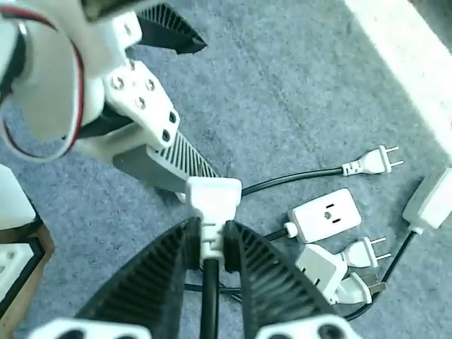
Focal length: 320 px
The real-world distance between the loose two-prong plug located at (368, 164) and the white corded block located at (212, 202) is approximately 19.1 centimetres.
